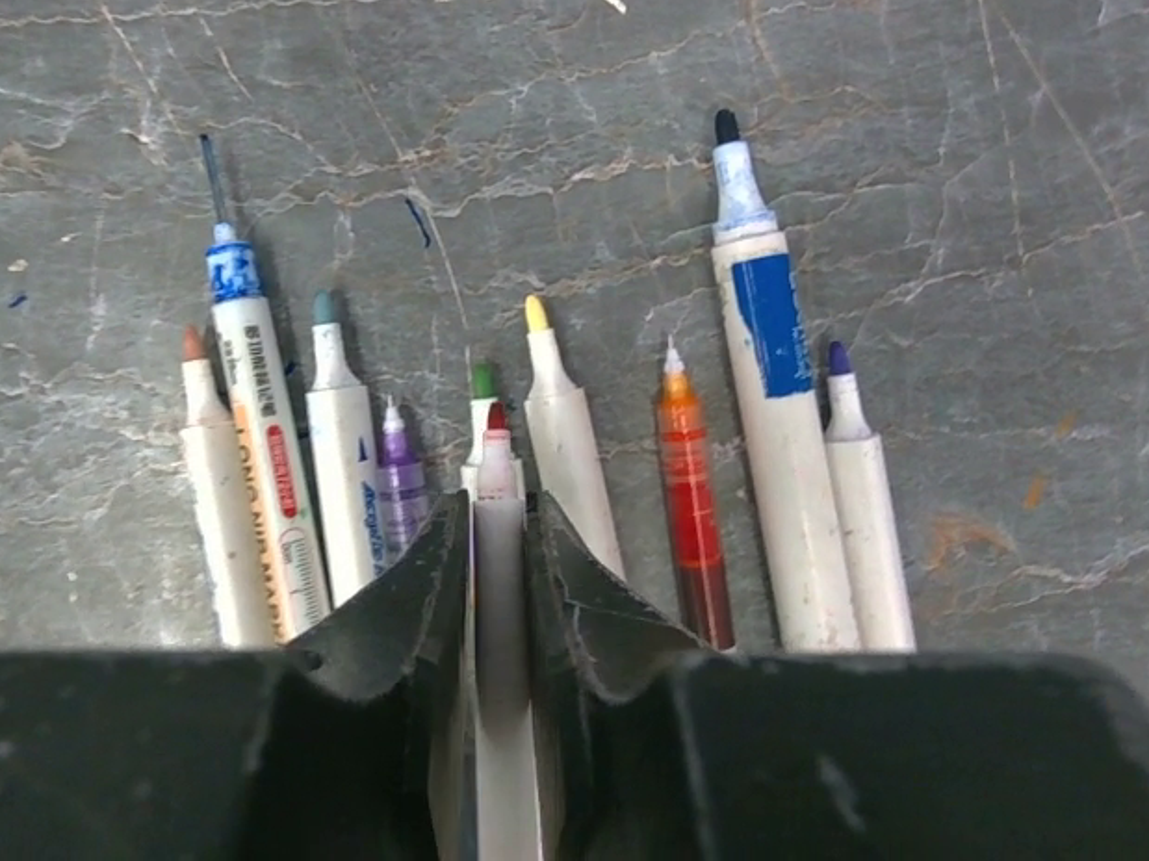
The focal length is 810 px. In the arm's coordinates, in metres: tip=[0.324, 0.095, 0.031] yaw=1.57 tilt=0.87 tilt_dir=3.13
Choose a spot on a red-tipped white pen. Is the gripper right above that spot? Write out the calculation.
Red-tipped white pen: at (498, 457)
Where the gripper would land: (499, 508)
Gap right in the picture ≈ 0.000 m
Gap up in the picture ≈ 0.009 m
Picture right, in the arm's axes = (cos(yaw), sin(yaw)) = (cos(1.57), sin(1.57)) = (0.001, 1.000)
Picture up, in the arm's axes = (-sin(yaw), cos(yaw)) = (-1.000, 0.001)
Move = gap right × picture right + gap up × picture up = 0.000 × (0.001, 1.000) + 0.009 × (-1.000, 0.001) = (-0.009, 0.000) m
Target = tip + move = (0.324, 0.095) + (-0.009, 0.000) = (0.315, 0.095) m
Length of the move = √((-0.009)² + 0.000²) = 0.009 m
Lined up (within 0.02 m)? 0.009 < 0.02, so yes
